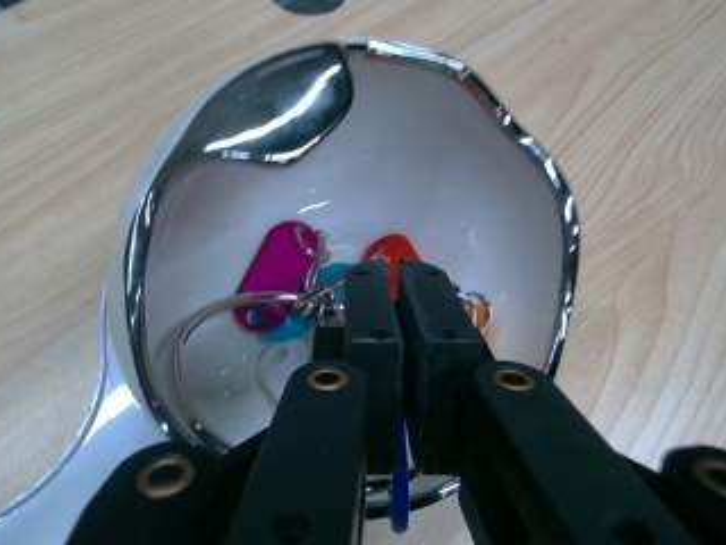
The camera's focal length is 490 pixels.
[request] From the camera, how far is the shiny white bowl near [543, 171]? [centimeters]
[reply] Approximately 14.9 cm
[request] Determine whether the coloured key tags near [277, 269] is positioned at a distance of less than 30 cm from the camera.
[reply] Yes
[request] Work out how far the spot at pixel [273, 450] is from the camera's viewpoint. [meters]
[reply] Approximately 0.058 m
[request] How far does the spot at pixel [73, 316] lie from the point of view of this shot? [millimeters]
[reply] Approximately 203 mm
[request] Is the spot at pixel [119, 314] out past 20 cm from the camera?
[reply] No
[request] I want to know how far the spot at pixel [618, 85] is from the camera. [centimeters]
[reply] Approximately 29.2 cm
